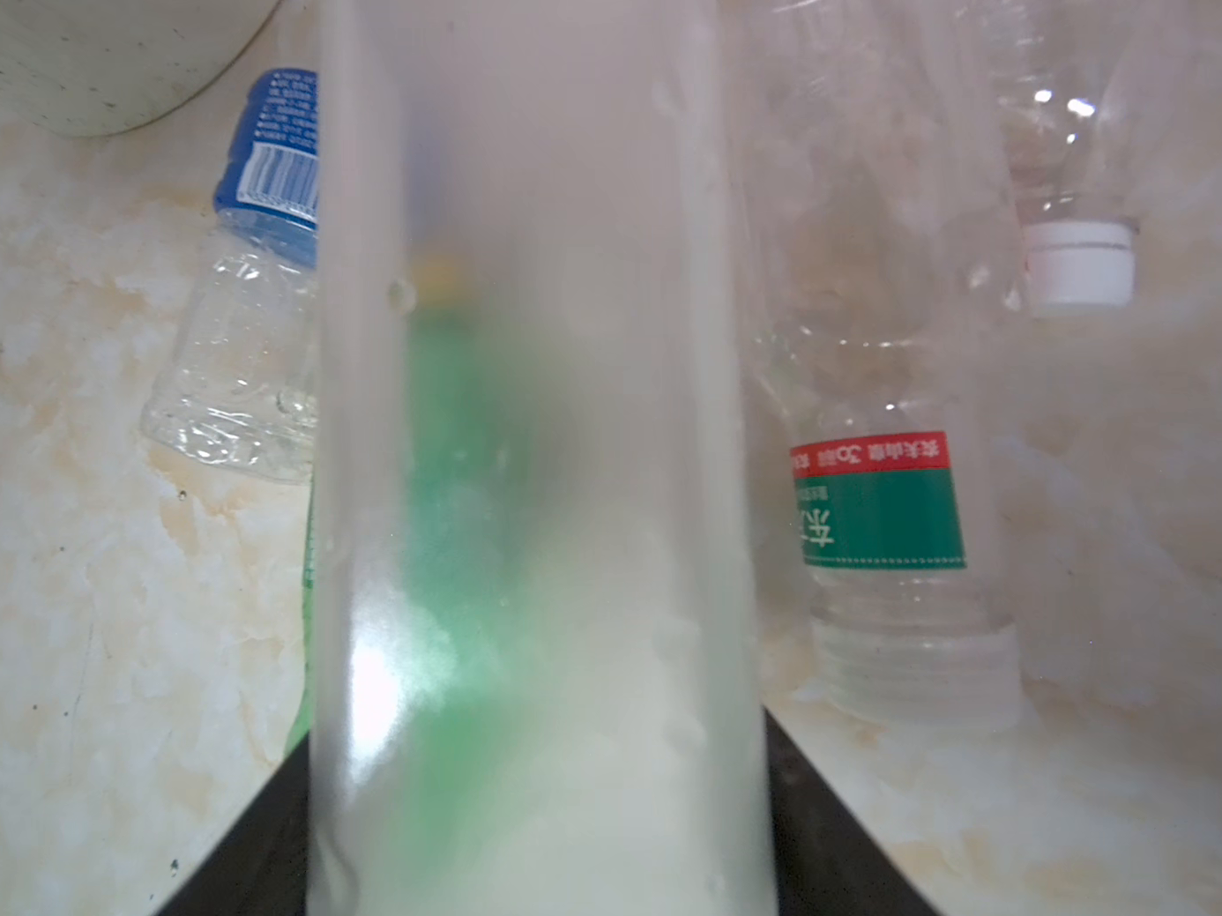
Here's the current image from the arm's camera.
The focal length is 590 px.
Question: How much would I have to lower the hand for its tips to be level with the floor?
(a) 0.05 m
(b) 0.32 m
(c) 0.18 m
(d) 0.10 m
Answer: d

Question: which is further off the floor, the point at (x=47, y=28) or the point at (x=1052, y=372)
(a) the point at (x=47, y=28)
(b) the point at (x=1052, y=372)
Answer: a

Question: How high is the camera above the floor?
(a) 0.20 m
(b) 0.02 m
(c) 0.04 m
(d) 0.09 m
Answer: a

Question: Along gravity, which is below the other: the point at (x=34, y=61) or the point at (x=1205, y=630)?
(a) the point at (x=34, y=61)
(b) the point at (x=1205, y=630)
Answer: b

